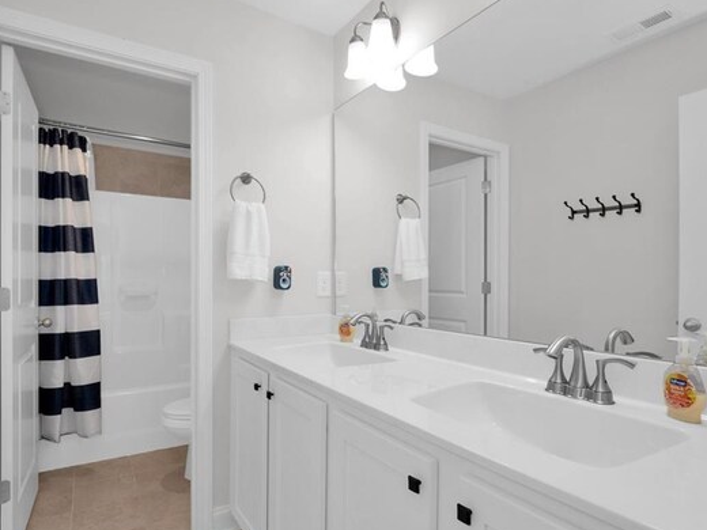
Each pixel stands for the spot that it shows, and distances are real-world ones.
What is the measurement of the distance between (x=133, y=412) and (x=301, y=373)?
2.03m

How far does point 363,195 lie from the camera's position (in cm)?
203

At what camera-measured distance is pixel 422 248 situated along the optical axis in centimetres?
175

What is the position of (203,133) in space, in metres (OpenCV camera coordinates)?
(-0.65, -0.57, 1.84)

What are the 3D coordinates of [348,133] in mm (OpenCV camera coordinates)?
(-26, -646, 2134)

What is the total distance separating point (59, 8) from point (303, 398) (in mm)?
1691

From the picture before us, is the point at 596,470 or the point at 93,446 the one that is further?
the point at 93,446

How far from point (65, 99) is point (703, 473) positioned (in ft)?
10.4

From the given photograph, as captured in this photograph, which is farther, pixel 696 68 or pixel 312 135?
pixel 312 135

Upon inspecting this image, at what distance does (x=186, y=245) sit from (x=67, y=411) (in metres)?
1.30

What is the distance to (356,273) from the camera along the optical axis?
2072mm

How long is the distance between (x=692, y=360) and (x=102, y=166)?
10.9 ft

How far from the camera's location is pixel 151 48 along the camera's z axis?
1.76 m

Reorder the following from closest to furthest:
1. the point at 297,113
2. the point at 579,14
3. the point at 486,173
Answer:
1. the point at 579,14
2. the point at 486,173
3. the point at 297,113

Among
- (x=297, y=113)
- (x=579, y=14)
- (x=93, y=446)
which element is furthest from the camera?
(x=93, y=446)

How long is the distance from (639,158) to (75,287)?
2.81m

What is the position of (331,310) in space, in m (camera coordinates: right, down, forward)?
(-0.12, 0.23, 2.19)

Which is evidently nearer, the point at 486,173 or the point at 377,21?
the point at 486,173

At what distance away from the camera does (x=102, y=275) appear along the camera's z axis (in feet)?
9.20

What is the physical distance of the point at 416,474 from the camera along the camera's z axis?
856 mm

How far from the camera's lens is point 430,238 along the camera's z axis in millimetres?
1714

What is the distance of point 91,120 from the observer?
2.82m

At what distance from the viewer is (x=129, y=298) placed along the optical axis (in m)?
2.89
